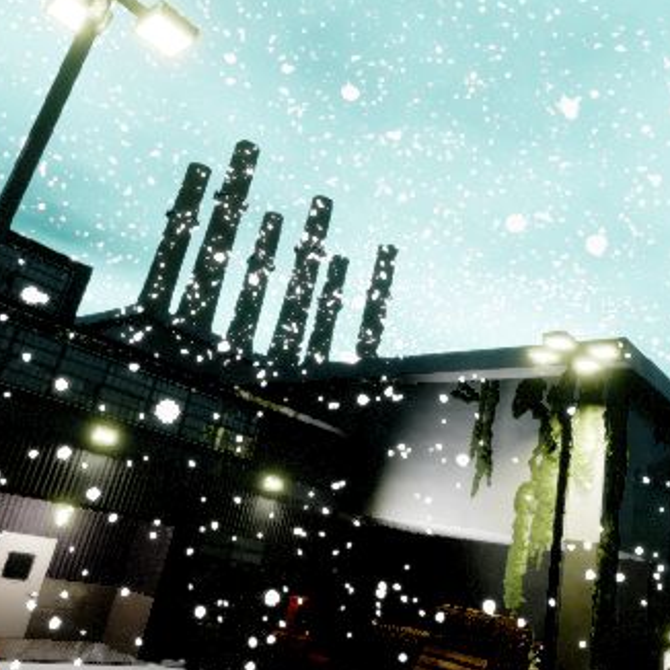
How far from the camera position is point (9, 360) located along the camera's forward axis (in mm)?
16960

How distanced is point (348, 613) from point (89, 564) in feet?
35.8

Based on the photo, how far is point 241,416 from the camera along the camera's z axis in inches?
846

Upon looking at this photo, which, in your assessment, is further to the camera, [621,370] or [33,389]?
[621,370]

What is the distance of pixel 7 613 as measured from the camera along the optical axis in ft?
59.9

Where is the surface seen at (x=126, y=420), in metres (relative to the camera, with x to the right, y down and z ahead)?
(-5.60, 2.37, 18.87)

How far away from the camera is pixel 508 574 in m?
19.1

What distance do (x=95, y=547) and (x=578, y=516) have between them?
13788mm

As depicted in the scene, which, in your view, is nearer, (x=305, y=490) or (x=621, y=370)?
(x=621, y=370)

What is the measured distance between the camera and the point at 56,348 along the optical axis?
17.7 m

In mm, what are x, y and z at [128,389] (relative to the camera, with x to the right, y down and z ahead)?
(-5586, 1534, 18987)

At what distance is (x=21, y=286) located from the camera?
2024cm

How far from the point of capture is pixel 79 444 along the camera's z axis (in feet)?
58.4

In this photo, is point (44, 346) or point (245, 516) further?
point (245, 516)

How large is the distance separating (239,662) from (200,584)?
330cm

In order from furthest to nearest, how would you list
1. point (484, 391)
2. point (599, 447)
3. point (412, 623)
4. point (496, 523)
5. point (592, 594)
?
1. point (412, 623)
2. point (484, 391)
3. point (496, 523)
4. point (599, 447)
5. point (592, 594)

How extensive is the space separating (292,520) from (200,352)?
958 inches

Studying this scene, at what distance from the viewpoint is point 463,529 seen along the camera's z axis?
70.6 ft

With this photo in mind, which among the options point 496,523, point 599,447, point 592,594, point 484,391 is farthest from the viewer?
point 484,391

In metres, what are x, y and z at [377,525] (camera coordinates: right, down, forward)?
(1.94, 8.04, 27.88)

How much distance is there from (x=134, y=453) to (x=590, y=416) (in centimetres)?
1293

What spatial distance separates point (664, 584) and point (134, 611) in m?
16.9
